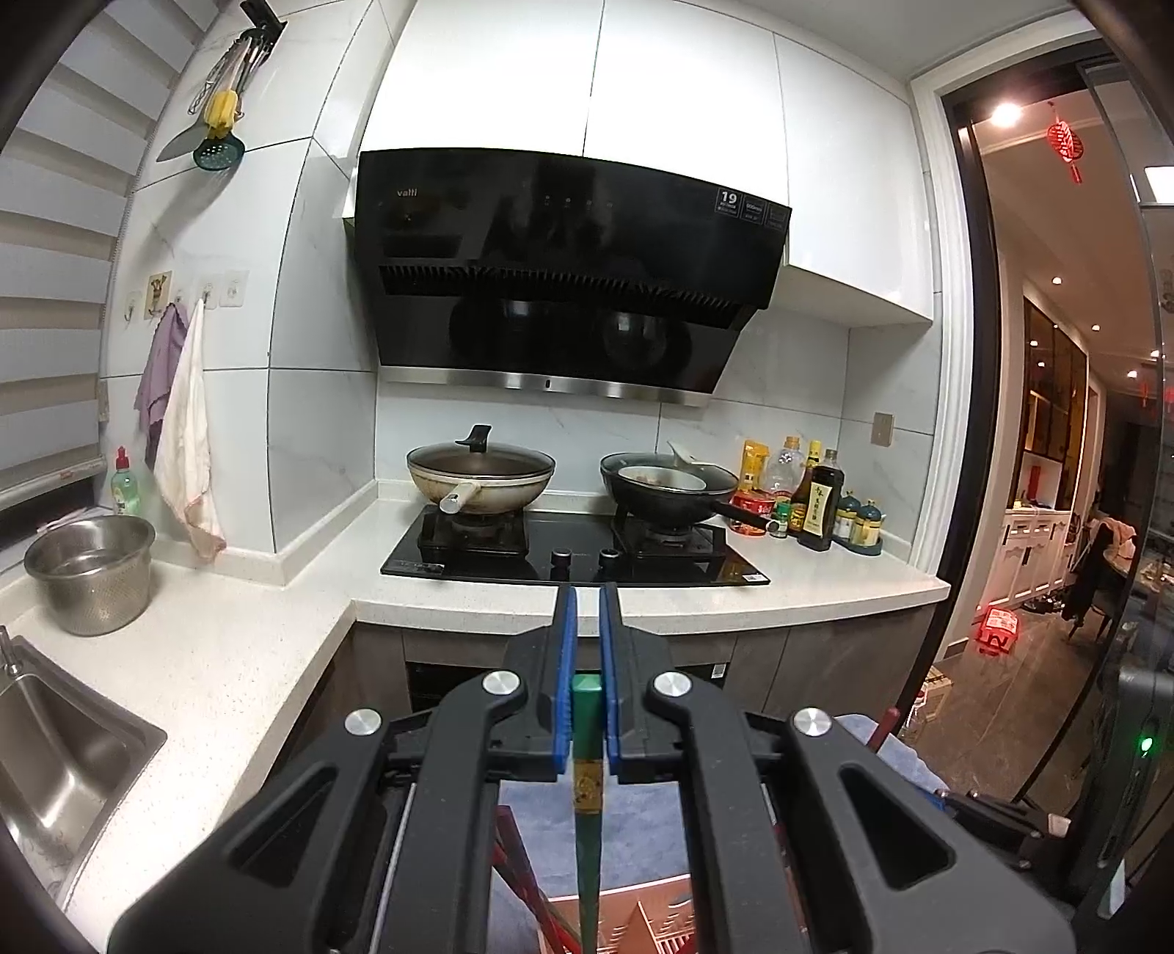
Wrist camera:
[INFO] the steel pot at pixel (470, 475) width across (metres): 0.174
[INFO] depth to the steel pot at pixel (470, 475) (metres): 0.820
